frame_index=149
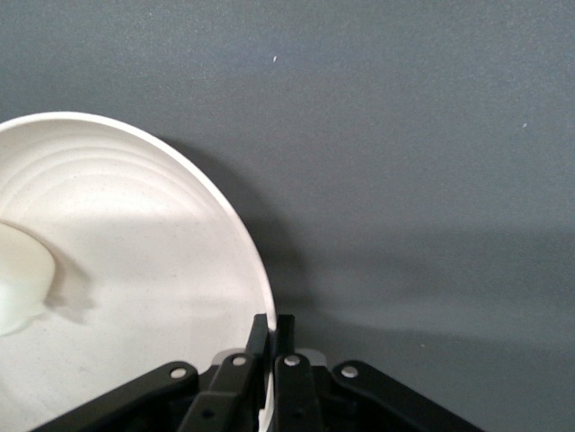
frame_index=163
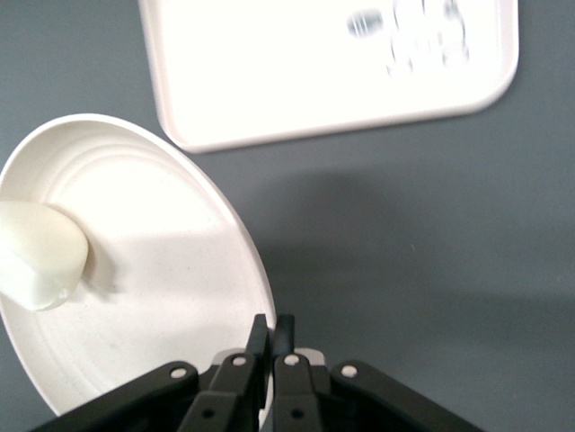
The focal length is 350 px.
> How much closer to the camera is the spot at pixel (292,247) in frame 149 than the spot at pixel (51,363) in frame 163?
0.032 meters.
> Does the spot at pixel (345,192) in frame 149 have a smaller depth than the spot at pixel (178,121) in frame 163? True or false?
True.
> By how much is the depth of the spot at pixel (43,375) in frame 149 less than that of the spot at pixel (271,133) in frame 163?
0.129 meters.
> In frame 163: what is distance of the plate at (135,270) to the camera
Roughly 0.186 meters.
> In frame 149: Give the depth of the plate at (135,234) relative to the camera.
Roughly 0.171 meters.
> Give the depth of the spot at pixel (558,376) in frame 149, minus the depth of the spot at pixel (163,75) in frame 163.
-0.176 meters.
